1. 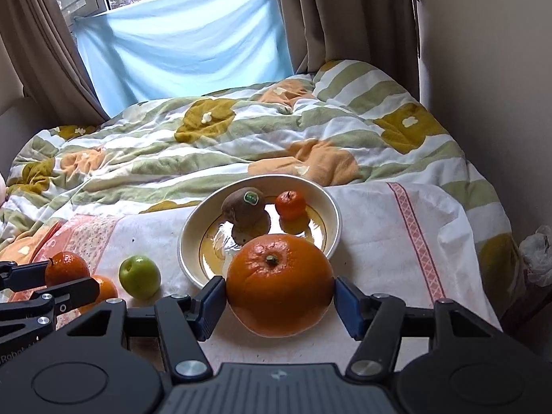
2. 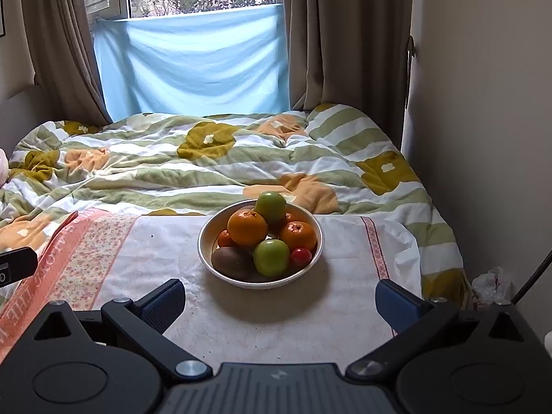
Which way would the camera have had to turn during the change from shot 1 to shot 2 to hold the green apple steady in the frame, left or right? Right
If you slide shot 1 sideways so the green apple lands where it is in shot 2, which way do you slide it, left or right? Right
